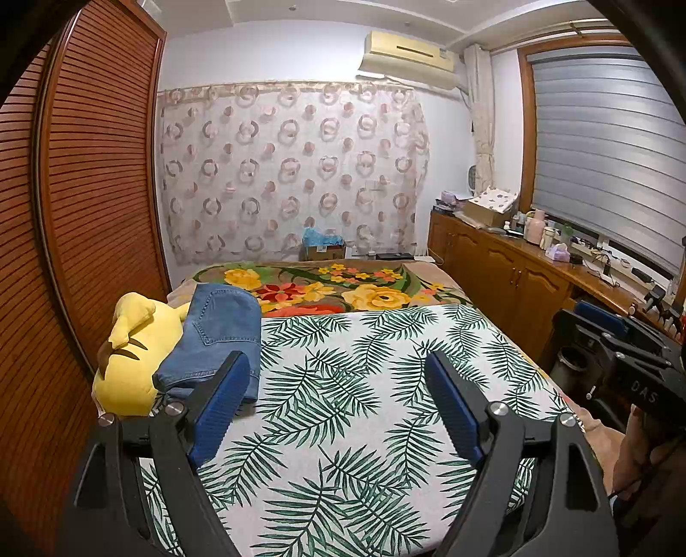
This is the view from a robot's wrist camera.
Looking at the spot at pixel (363, 348) and the spot at pixel (347, 141), what sits nearer the lens is the spot at pixel (363, 348).
The spot at pixel (474, 164) appears at a camera distance of 7.1 feet.
In camera coordinates, the spot at pixel (284, 106) has a depth of 5.6 feet.
Between the spot at pixel (500, 279) and the spot at pixel (184, 269), the one that lies farther from the camera is the spot at pixel (184, 269).
The range from the camera to the spot at pixel (298, 422) is 1.1 feet.
